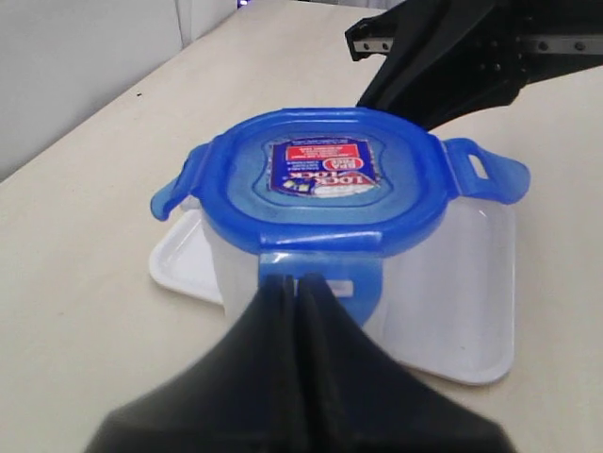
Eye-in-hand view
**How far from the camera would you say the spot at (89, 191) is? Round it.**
Roughly 43cm.

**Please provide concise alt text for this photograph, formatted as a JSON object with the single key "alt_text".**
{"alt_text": "A clear container with a blue clip-on lid rests on a white tray, with black robotic grippers in view."}

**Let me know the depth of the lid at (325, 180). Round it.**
Roughly 15cm.

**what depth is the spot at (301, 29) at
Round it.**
Roughly 75cm.

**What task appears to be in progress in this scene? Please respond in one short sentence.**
Robotic grippers appear to be handling a lidded container on a white tray.

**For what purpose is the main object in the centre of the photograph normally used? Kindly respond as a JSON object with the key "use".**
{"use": "storing food"}

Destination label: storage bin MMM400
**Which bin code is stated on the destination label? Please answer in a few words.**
MMM400

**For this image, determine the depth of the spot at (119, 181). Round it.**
Roughly 44cm.

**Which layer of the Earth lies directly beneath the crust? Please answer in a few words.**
The mantle

